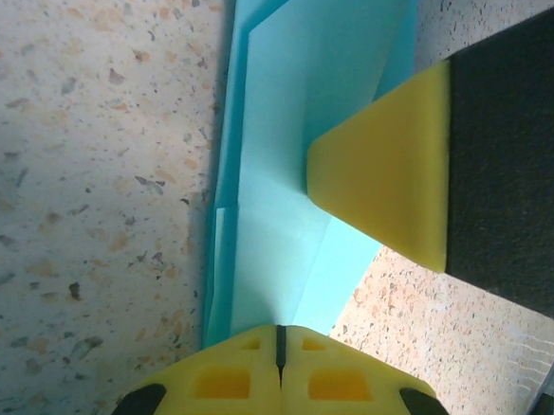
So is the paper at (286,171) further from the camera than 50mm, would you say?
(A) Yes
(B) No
A

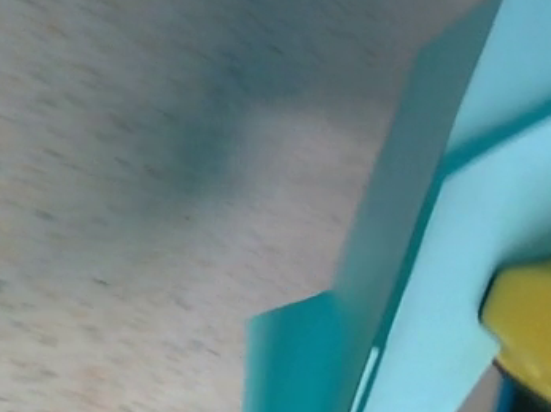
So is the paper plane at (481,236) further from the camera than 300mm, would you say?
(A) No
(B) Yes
A

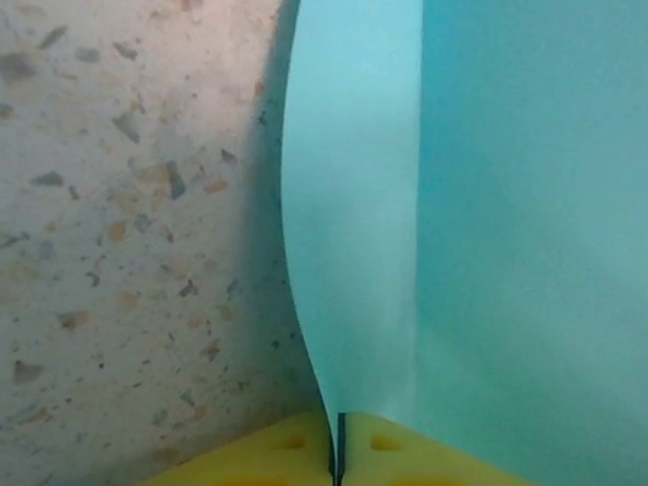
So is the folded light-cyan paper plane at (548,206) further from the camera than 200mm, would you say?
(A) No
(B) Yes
A

